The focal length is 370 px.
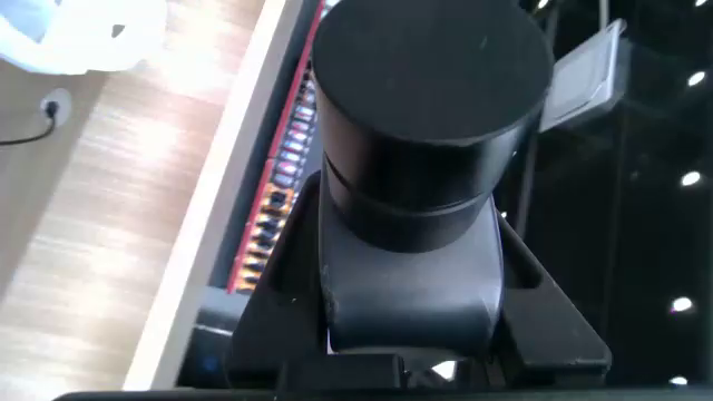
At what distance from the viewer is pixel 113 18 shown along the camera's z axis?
0.43 meters

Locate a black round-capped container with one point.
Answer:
(429,123)
